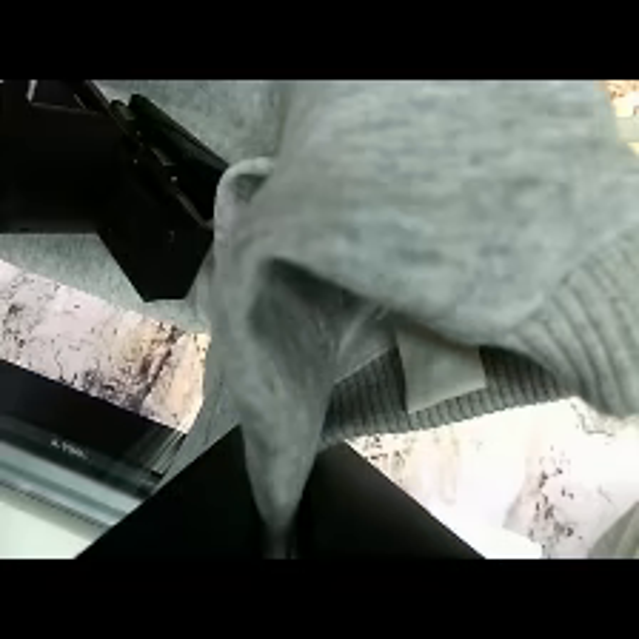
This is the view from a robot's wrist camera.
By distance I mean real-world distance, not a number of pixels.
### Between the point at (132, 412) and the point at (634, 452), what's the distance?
About 31.5 centimetres apart.

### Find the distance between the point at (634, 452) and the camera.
Looks like 37.4 centimetres.

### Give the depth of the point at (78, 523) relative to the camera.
Estimated at 50.4 centimetres.

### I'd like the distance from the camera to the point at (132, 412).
I'd say 45.6 centimetres.

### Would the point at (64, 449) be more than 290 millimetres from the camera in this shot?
yes

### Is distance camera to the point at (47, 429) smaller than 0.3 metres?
no

